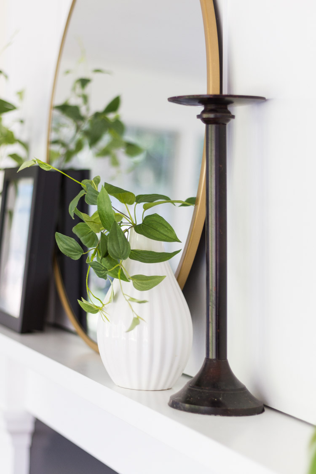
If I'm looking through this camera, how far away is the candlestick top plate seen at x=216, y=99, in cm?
Close to 89.5 centimeters.

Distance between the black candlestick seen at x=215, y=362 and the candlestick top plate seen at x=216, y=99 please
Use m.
roughly 0.296 meters

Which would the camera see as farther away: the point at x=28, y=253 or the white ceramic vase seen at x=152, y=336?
The point at x=28, y=253 is deeper.

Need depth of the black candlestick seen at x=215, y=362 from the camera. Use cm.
Roughly 90.5 centimeters from the viewpoint.

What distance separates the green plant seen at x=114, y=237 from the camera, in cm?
The depth is 94.0 centimeters.

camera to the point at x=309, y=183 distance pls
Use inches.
The camera is 33.8 inches from the point at x=309, y=183.

